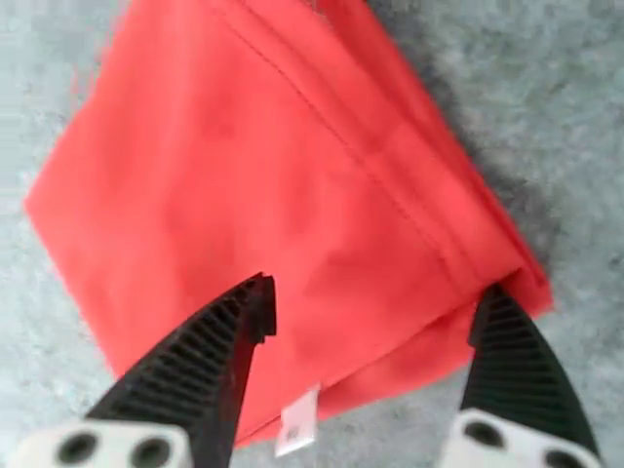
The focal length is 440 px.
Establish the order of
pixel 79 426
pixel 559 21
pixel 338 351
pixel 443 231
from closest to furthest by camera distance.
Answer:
pixel 79 426
pixel 559 21
pixel 443 231
pixel 338 351

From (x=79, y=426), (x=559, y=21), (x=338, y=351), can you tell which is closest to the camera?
(x=79, y=426)

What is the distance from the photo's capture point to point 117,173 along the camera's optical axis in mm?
179

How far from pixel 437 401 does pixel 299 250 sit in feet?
0.215

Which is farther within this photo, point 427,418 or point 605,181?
point 427,418

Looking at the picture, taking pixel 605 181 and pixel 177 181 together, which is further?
pixel 177 181

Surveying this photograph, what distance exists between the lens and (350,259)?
140 mm

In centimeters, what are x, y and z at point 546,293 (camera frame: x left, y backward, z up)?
(-6.3, -11.7, -1.7)

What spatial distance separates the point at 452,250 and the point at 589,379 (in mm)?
48

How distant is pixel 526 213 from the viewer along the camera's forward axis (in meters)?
0.116

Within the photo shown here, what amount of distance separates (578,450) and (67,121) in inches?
8.77

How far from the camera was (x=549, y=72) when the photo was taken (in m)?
0.106

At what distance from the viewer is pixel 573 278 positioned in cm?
11.3

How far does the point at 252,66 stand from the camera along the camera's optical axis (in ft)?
0.464

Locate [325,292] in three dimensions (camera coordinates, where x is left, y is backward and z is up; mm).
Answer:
(-6, -149, -22)

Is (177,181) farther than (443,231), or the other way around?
(177,181)

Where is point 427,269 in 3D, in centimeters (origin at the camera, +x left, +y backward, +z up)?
(-3.6, -13.0, -1.2)

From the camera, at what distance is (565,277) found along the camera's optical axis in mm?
114

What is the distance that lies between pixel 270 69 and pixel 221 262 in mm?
73

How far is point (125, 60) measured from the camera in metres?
0.167

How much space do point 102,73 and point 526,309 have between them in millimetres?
169

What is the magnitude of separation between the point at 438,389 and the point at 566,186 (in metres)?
0.073

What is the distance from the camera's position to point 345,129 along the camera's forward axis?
0.133 metres
